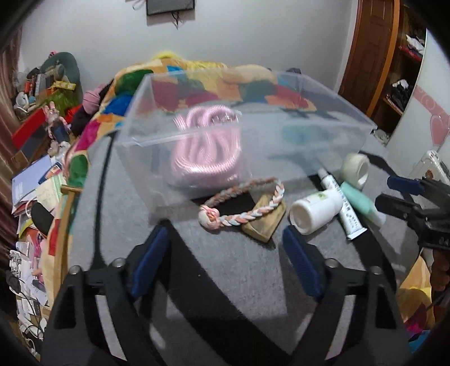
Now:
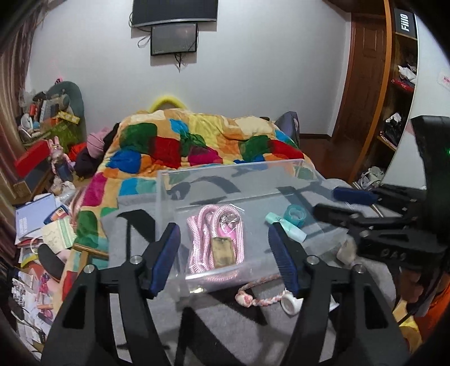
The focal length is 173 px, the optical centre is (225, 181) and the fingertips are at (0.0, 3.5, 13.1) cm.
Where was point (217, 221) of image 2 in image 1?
[208, 121]
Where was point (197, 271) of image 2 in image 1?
[180, 167]
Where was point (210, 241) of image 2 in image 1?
[198, 139]
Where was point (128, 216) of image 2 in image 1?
[113, 135]
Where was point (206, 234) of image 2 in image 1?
[194, 134]
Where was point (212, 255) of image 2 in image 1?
[199, 151]
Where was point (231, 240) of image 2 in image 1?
[224, 136]
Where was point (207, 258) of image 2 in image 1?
[193, 155]
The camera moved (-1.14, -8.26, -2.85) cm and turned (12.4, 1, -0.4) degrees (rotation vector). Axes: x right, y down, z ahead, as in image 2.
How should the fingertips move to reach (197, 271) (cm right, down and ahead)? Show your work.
In image 1: (180, 167)
Lens distortion: too large to triangulate
Depth by eye: about 17.3 cm
Right of the camera: about -3.1 cm
Down from the camera: about 10.0 cm
Offset = (right, down, depth) - fingertips = (-3.1, 10.0, 17.3) - (0.0, 3.5, 13.1) = (-3.1, 6.5, 4.2) cm
Between the fingers? no
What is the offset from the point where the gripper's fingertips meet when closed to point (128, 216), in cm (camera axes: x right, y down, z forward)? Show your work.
In image 1: (113, 135)
Lens distortion: too large to triangulate
Depth by eye: about 25.4 cm
Right of the camera: about -16.1 cm
Down from the camera: about 5.9 cm
Offset = (right, down, depth) - fingertips = (-16.1, 5.9, 25.4) - (0.0, 3.5, 13.1) = (-16.1, 2.4, 12.3) cm
Between the fingers? no
